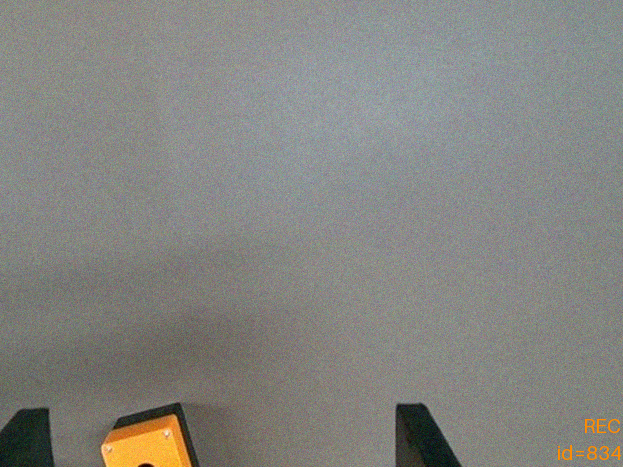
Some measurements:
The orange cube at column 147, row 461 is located forty-five centimetres from the end effector's fingertips.
